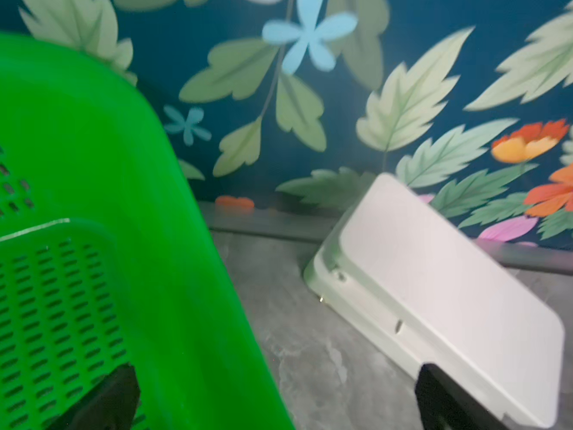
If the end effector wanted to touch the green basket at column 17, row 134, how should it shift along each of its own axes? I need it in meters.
It's 0.125 meters to the left, 0.058 meters up and 0.075 meters forward.

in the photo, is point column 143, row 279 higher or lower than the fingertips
In the photo, point column 143, row 279 appears higher than the fingertips.

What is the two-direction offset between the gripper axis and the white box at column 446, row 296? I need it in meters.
To line the gripper up with the white box at column 446, row 296 in its own frame, it should move 0.092 meters to the right and 0.024 meters down.

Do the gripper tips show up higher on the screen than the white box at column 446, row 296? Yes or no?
No.

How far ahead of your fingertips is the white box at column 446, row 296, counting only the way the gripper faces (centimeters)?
Close to 6.4 centimeters.

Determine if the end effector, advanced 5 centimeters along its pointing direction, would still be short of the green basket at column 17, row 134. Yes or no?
yes

